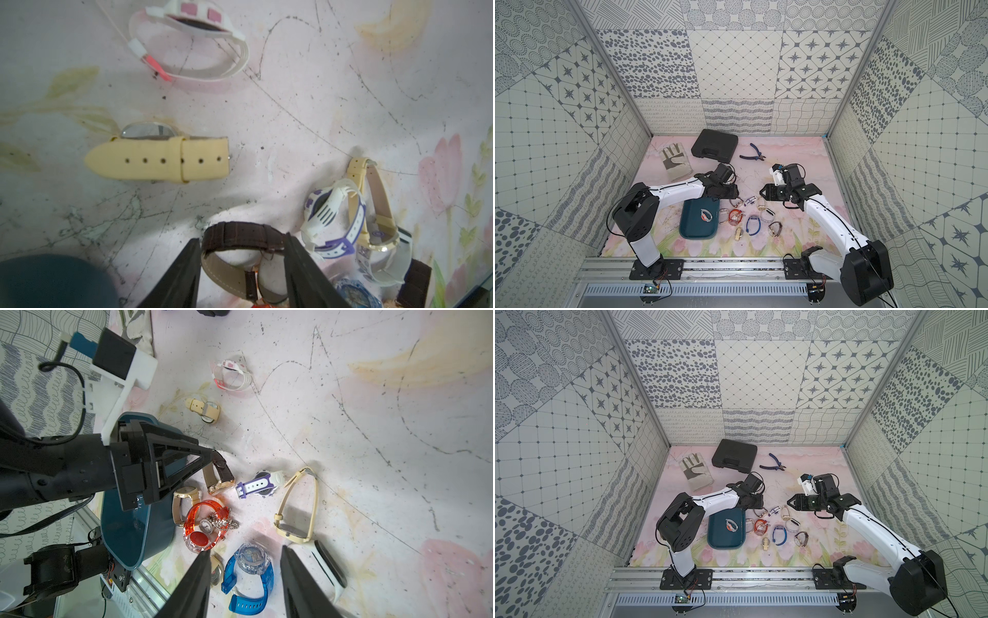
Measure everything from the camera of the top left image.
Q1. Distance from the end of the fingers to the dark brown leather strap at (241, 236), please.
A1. approximately 1.4 centimetres

